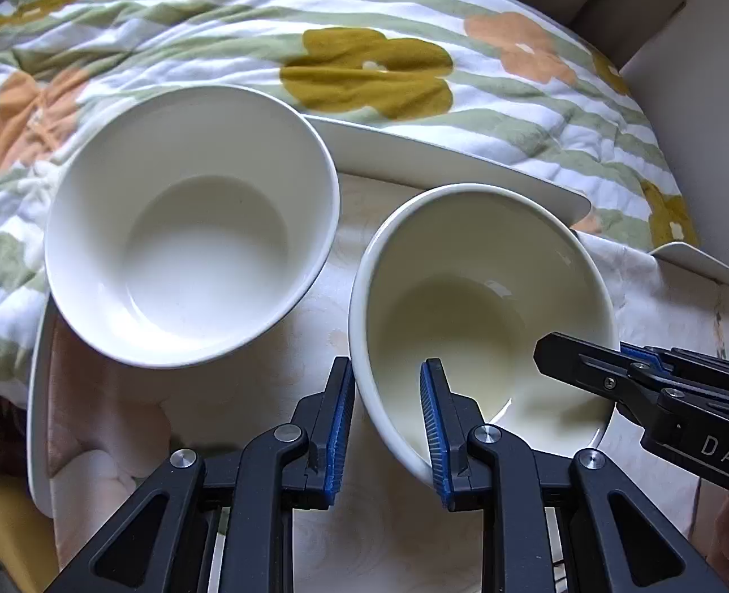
1. what depth is the spot at (x=125, y=348) at
around 8.7 centimeters
2. Quick one: the white bowl at (x=190, y=222) or the spot at (x=354, y=561), which is farther out from the camera?
the white bowl at (x=190, y=222)
3. Does the table at (x=365, y=573) sit beyond the 8 centimeters mark from the camera?
yes
4. Say which is more distant from the camera: the spot at (x=211, y=74) or the cream bowl at (x=478, y=296).
the spot at (x=211, y=74)
5. Tell me the distance between the camera and the spot at (x=227, y=273).
around 14.7 centimeters
6. Give me the range from the camera to the spot at (x=578, y=80).
around 58.9 centimeters
7. Which of the spot at (x=438, y=271) and the spot at (x=456, y=459) is at the greater distance from the camera?
the spot at (x=438, y=271)
